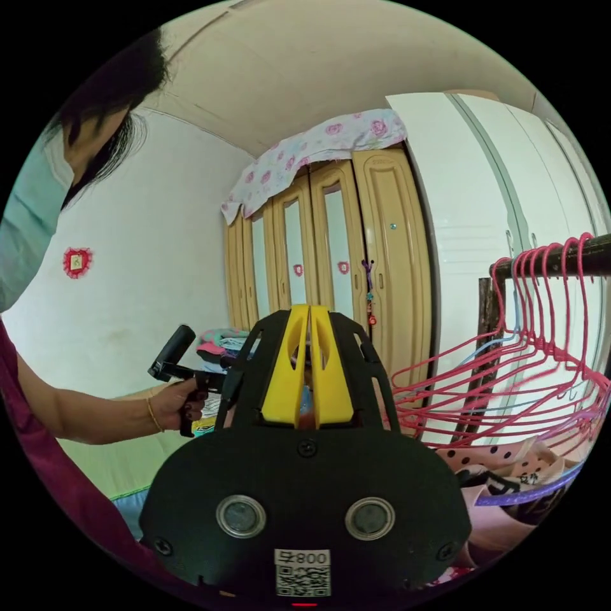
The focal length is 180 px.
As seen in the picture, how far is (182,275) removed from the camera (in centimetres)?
182.0

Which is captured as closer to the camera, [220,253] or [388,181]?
[388,181]

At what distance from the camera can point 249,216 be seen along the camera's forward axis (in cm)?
187.0

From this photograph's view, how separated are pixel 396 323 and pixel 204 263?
7.467 feet

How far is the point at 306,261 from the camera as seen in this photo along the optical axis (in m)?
1.62

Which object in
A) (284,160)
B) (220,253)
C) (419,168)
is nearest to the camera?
(419,168)

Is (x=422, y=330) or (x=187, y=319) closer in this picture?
(x=422, y=330)

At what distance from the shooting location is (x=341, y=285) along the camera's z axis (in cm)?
155.1

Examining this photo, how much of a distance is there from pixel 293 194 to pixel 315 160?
464 millimetres

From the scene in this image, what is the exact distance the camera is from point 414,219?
3.635 feet

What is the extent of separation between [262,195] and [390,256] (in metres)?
1.49

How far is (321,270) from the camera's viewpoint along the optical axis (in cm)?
157.9

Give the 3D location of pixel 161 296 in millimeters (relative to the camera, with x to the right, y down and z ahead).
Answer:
(-1660, -170, 1623)

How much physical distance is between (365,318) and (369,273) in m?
0.37

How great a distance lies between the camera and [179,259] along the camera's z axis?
5.782 ft

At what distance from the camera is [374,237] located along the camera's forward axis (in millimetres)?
1277

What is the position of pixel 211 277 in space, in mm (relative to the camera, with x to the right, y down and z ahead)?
(-1267, -440, 2136)

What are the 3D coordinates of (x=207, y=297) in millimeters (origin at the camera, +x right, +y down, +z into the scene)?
(-1301, -178, 2114)

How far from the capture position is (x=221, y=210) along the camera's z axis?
6.833ft

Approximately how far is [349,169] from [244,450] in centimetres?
177.9

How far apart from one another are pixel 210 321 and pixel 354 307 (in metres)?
1.82

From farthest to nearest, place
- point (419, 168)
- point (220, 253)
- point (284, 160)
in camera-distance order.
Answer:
1. point (220, 253)
2. point (284, 160)
3. point (419, 168)
